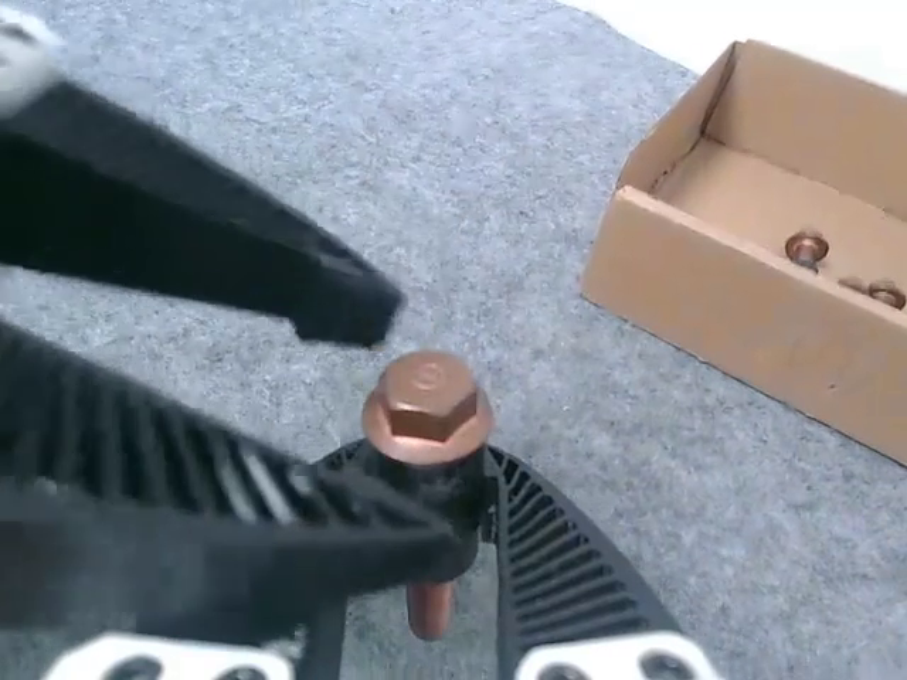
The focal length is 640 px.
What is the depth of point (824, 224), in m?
0.38
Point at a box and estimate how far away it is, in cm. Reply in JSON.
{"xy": [780, 145], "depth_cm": 40.0}
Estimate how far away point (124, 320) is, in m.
0.28
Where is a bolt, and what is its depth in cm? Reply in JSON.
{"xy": [808, 247], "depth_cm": 33.9}
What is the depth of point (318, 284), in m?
0.10
